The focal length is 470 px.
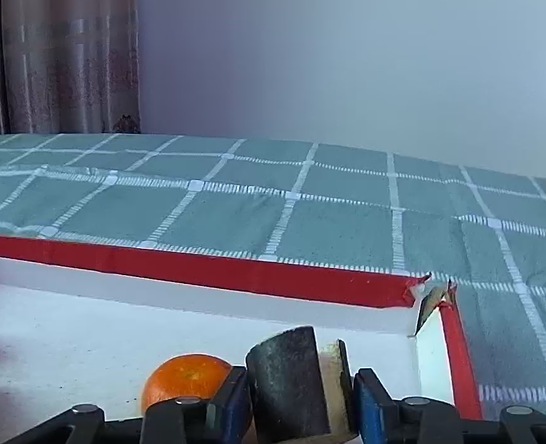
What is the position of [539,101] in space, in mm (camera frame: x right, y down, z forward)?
(546, -264, 841)

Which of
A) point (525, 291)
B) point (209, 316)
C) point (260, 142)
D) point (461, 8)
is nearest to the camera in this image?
point (209, 316)

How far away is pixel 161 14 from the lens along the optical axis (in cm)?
117.4

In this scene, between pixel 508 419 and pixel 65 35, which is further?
pixel 65 35

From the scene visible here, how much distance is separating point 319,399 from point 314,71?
40.13 inches

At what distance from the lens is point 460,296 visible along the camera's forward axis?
0.936 feet

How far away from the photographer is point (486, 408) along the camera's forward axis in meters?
0.20

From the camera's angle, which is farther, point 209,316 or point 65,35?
point 65,35

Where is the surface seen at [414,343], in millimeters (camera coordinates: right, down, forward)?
(76, 64, 237)

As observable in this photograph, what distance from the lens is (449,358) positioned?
0.20m

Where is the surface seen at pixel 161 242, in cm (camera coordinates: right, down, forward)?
(-8.3, 1.5, 34.2)

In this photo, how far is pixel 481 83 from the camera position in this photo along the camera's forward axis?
89.0 centimetres

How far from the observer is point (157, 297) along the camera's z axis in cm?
25.8

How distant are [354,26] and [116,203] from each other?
30.54 inches

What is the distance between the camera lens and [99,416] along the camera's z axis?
85 millimetres

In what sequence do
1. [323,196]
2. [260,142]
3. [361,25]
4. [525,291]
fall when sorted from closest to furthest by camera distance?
[525,291] → [323,196] → [260,142] → [361,25]

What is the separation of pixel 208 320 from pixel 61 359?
8.4 cm

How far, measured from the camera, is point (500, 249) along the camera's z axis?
345 mm

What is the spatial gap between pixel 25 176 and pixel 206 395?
414 mm

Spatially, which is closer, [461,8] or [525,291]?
[525,291]

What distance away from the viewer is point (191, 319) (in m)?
0.25

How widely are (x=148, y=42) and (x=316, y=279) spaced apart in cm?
118.0

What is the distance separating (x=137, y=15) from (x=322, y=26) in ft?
1.81
